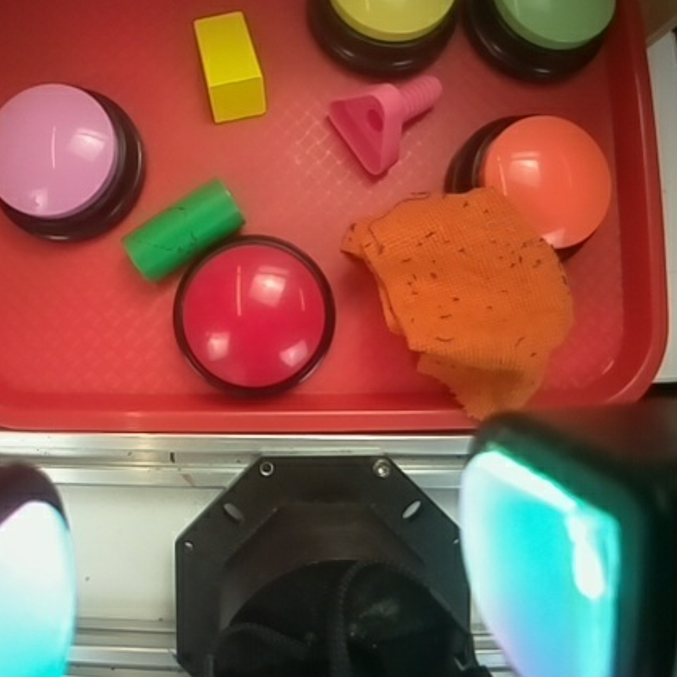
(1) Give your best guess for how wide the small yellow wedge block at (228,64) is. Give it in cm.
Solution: 3.2
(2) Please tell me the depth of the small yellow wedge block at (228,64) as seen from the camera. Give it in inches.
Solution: 11.3
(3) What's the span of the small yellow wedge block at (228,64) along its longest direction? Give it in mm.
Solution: 59
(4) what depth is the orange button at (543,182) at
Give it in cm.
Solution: 27.3
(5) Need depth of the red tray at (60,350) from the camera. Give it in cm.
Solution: 30.3
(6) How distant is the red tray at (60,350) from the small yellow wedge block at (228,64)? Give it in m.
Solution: 0.187
